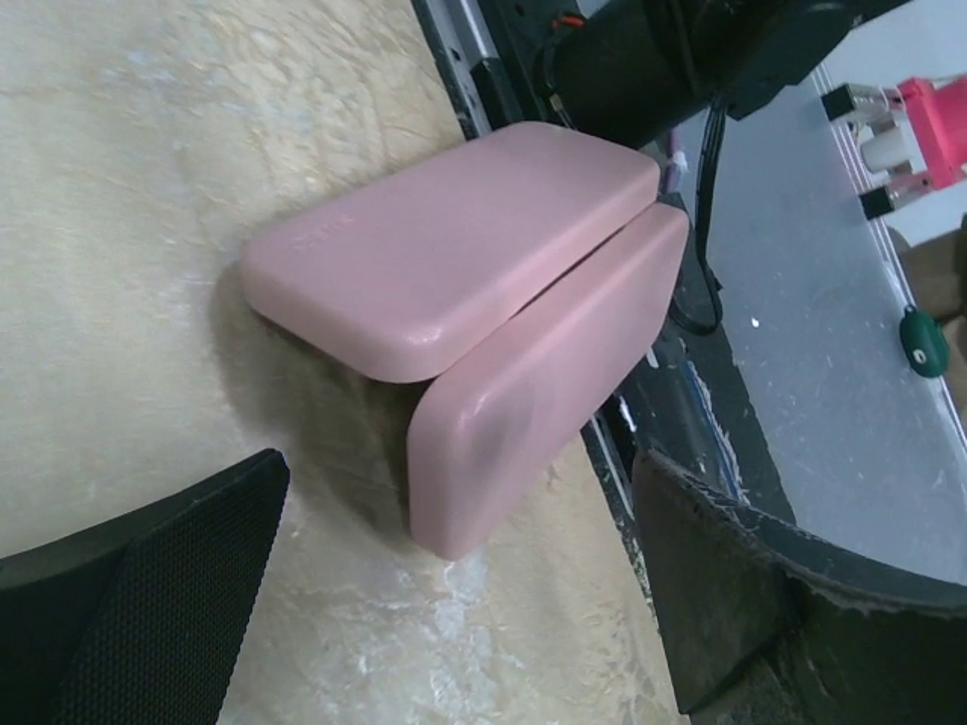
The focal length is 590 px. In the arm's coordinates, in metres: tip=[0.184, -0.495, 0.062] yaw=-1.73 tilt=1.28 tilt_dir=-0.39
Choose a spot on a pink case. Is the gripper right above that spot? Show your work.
Pink case: at (494, 419)
Spot straight below the gripper: (458, 466)
Gap right in the image ≈ 0.007 m
Gap up in the image ≈ 0.013 m
Image right, in the arm's axes = (cos(yaw), sin(yaw)) = (cos(-1.73), sin(-1.73)) = (-0.159, -0.987)
Image up, in the arm's axes = (-sin(yaw), cos(yaw)) = (0.987, -0.159)
Move = gap right · image right + gap up · image up = 0.007 · (-0.159, -0.987) + 0.013 · (0.987, -0.159) = (0.012, -0.009) m
Target = tip + move = (0.184, -0.495) + (0.012, -0.009) = (0.196, -0.504) m
Length of the move = √(0.012² + (-0.009)²) = 0.015 m
Lined up (within 0.02 m)? 0.015 < 0.02, so yes
